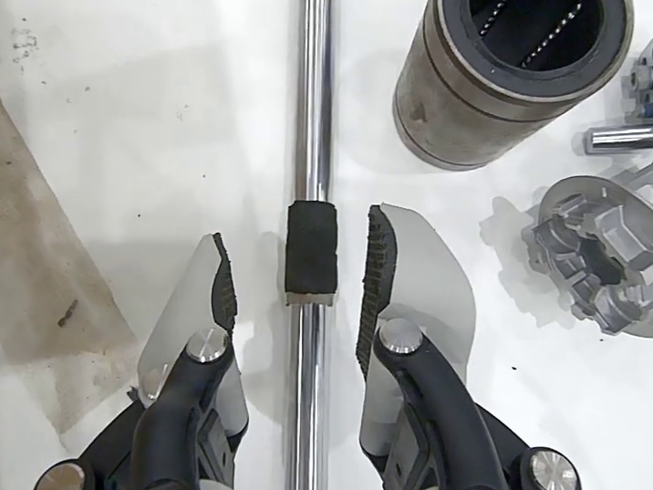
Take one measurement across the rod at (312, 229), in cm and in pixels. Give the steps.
True span ~ 1.7 cm
Edges: (288, 229), (337, 230)
Span in pixels = sqrt((337 - 288)**2 + (230 - 229)**2) = 49 px
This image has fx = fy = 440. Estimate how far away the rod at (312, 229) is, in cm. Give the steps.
Depth = focal length * true span / span in pixels = 440 * 1.7 / 49 = 15.3 cm
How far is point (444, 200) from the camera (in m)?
0.174
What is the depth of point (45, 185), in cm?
16.9
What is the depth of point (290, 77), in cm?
17.7
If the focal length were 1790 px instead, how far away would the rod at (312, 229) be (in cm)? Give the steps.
Depth = focal length * true span / span in pixels = 1790 * 1.7 / 49 = 62.1 cm
